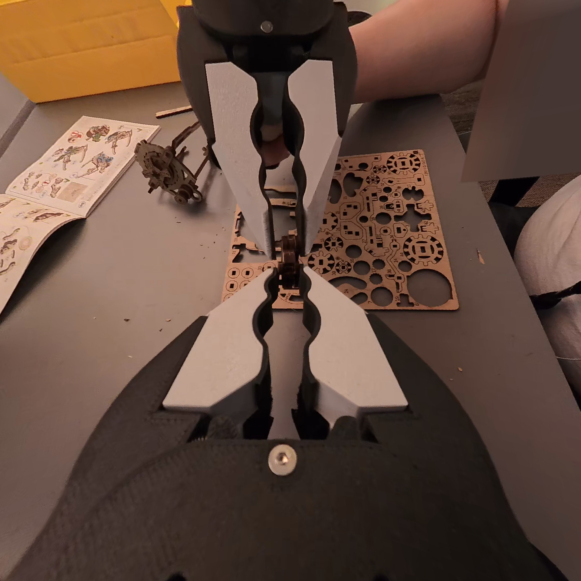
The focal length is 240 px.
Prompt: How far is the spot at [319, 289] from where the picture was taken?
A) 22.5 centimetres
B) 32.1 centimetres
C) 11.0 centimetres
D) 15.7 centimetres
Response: C)

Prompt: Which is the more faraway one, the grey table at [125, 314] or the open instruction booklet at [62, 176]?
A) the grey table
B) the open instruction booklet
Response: B)

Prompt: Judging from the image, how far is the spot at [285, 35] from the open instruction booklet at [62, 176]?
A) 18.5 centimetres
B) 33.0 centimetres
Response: B)

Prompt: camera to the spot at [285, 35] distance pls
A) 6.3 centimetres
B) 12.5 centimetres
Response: B)

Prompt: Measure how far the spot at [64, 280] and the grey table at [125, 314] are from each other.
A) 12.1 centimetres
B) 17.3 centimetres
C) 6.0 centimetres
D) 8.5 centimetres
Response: D)

